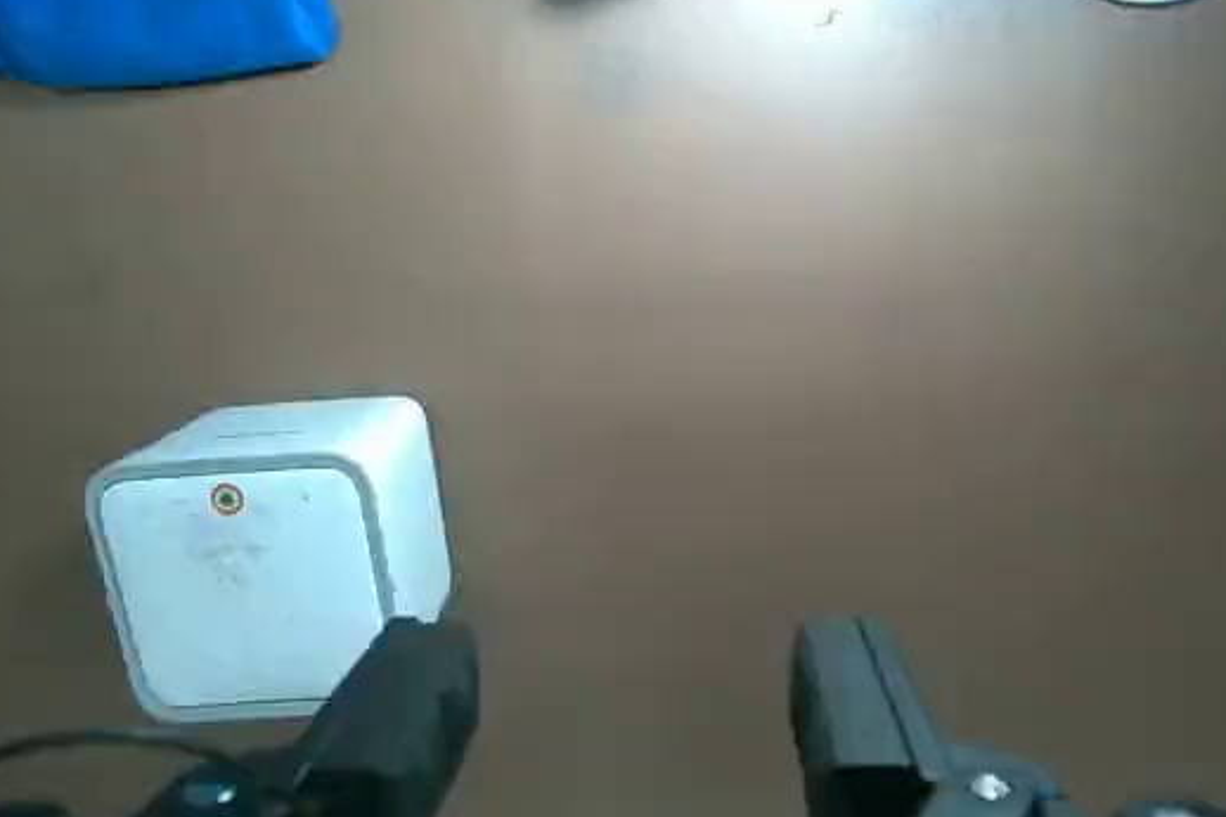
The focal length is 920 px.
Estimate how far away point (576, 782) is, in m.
0.64
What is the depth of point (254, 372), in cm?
56.5
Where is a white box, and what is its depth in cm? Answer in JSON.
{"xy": [261, 536], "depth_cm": 46.7}
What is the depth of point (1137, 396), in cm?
56.8
